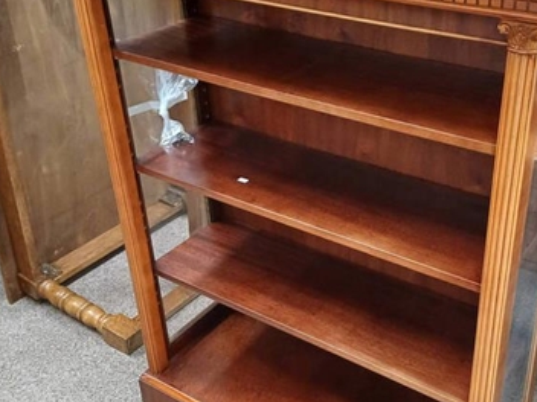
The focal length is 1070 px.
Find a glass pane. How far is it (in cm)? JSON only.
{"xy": [536, 252], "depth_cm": 188.7}
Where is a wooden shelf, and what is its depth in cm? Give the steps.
Pixel: (331, 79)
Opposite edges: (121, 40), (496, 113)
Span in the image = sqrt((496 - 121)**2 + (113 - 40)**2) = 382 px
Physical span ~ 66.9 cm
Depth = focal length * physical span / span in the image = 1070 * 66.9 / 382 = 187.4 cm
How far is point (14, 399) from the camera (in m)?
2.458
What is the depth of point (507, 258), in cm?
169.1
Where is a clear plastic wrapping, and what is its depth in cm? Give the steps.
Pixel: (165, 101)
Opposite edges: (168, 72), (168, 146)
Span in the image = 146 - 72 = 74 px
Physical span ~ 16.2 cm
Depth = focal length * physical span / span in the image = 1070 * 16.2 / 74 = 234.2 cm
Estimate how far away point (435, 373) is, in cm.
195.0
